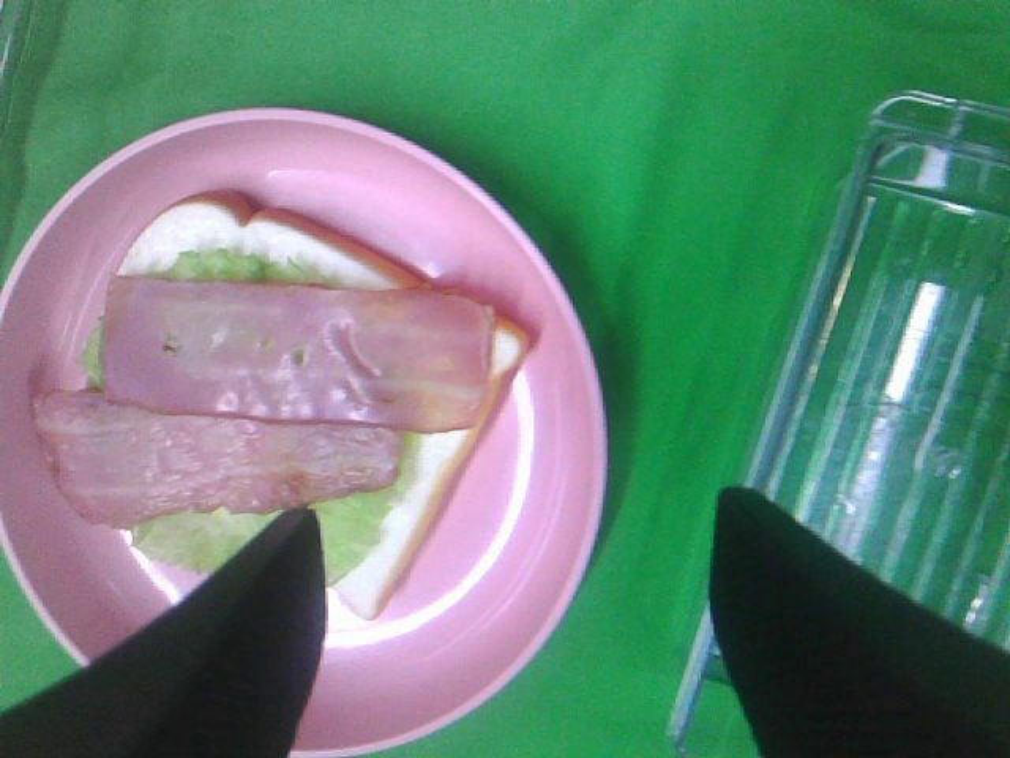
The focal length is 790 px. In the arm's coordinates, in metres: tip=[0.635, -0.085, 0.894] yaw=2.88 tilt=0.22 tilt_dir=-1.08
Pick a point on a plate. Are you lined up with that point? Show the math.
Plate: at (493, 580)
Where the gripper would land: (557, 367)
Offset right in the image ≈ -0.021 m
Offset up in the image ≈ -0.078 m
Image right, in the arm's axes = (cos(yaw), sin(yaw)) = (cos(2.88), sin(2.88)) = (-0.966, 0.259)
Image up, in the arm's axes = (-sin(yaw), cos(yaw)) = (-0.259, -0.966)
Move = offset right * image right + offset up * image up = -0.021 * (-0.966, 0.259) + (-0.078) * (-0.259, -0.966) = (0.040, 0.070) m
Target = tip + move = (0.635, -0.085) + (0.040, 0.070) = (0.675, -0.015) m
Distance to move = sqrt(0.040^2 + 0.070^2) = 0.081 m
Lined up (within 0.02 m)? 0.081 >= 0.02, so no
